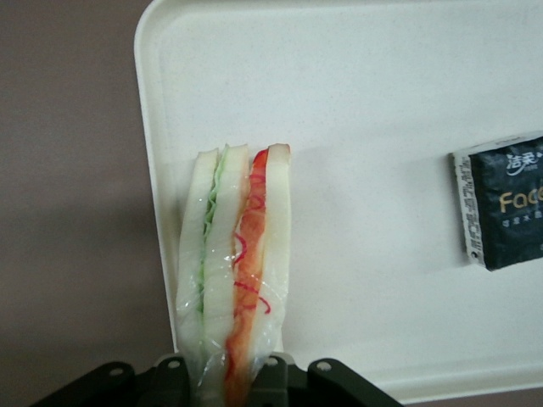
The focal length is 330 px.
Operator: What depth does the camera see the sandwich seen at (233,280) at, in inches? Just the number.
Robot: 5.0
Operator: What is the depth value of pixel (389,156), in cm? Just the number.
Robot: 20.9
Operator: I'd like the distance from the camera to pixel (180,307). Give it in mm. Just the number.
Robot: 128
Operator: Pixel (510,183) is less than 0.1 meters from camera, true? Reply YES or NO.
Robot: NO
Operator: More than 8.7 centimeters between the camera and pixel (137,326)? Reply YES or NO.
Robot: YES
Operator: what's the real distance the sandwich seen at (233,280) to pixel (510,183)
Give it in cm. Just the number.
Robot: 17.4
